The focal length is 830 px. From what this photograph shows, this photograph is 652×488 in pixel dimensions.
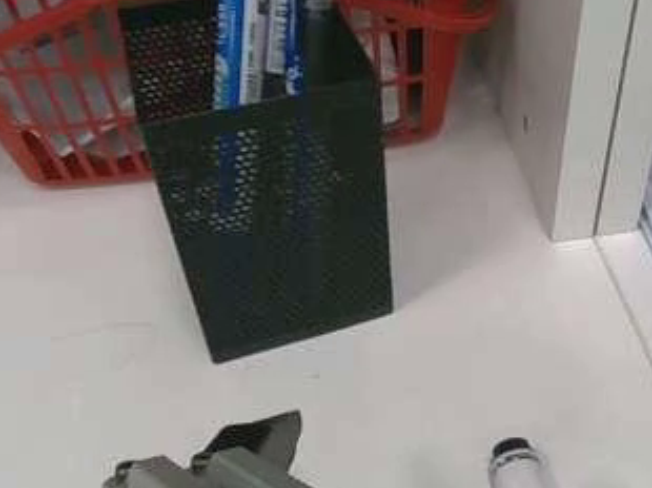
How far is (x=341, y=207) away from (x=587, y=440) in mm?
114

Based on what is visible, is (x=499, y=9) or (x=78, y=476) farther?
(x=499, y=9)

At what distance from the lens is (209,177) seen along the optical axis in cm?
25.3

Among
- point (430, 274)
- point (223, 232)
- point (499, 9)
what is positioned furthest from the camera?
point (499, 9)

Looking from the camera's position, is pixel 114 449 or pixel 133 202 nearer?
pixel 114 449

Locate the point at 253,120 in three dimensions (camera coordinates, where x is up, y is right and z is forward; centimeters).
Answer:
(3.6, -2.0, 24.2)

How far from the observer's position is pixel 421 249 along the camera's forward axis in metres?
0.341

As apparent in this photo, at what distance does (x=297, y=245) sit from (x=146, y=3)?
96mm

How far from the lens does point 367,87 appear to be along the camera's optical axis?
0.245 m

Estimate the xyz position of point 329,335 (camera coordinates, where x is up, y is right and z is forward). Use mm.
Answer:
(-35, 2, 314)

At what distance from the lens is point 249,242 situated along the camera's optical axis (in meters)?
0.274

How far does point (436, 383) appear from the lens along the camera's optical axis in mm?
292

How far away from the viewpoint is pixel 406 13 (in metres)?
0.308

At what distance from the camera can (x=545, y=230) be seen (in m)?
0.341

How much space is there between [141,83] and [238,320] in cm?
9.1

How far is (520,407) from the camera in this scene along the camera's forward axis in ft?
0.922

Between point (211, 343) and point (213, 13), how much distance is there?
4.56 inches

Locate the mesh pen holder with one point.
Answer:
[261, 186]
